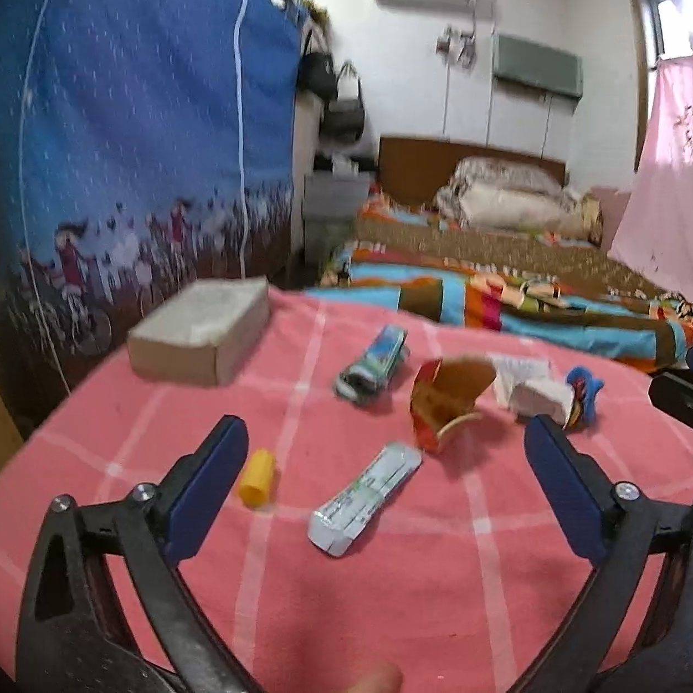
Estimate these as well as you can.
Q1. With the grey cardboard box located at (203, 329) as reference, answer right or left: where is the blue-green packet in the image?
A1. right

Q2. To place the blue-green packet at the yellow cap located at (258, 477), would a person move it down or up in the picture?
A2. down

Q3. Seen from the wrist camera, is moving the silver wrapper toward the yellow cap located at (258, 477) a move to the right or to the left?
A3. left

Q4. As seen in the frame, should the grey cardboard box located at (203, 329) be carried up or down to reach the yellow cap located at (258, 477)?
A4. down

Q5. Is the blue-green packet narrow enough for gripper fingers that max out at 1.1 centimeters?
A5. no

